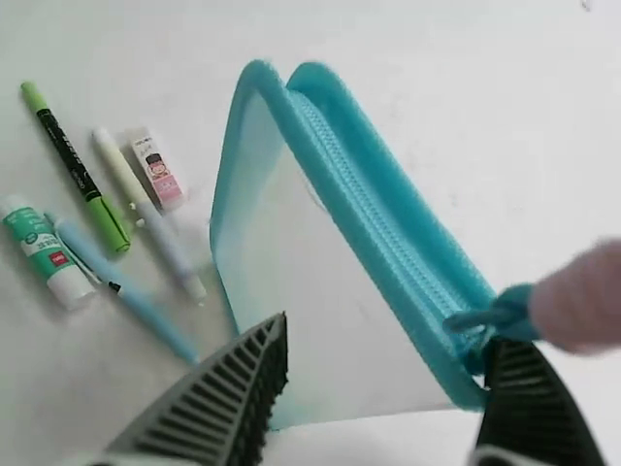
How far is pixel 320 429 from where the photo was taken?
0.292 m

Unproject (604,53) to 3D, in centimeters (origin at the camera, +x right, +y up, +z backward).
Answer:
(27.2, 15.7, -39.5)

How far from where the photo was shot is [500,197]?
1.136 feet

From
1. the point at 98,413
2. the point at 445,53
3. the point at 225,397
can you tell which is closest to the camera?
the point at 225,397

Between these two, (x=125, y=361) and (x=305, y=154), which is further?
(x=125, y=361)

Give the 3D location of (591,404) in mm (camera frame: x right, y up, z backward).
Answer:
(225, -137, -344)

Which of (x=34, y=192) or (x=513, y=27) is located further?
(x=513, y=27)

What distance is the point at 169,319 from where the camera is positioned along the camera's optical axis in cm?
27.8

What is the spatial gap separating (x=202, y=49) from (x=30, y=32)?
108mm

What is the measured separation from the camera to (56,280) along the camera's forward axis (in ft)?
0.831

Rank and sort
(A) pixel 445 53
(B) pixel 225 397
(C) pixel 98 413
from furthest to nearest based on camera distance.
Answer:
1. (A) pixel 445 53
2. (C) pixel 98 413
3. (B) pixel 225 397

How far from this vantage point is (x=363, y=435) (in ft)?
0.979

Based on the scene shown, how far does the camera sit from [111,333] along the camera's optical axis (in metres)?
0.271

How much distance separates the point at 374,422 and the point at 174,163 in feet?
0.722

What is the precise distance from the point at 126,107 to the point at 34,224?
9.4 cm

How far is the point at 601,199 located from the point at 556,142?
6.1 centimetres

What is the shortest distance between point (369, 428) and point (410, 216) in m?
0.230

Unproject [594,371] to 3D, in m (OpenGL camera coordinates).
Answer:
(0.230, -0.113, -0.348)

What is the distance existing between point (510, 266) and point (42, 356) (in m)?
0.327

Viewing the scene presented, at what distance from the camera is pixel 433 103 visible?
34.5 centimetres

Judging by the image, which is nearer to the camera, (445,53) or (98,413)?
(98,413)

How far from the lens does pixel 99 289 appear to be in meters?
0.271

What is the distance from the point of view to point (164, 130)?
0.968 ft
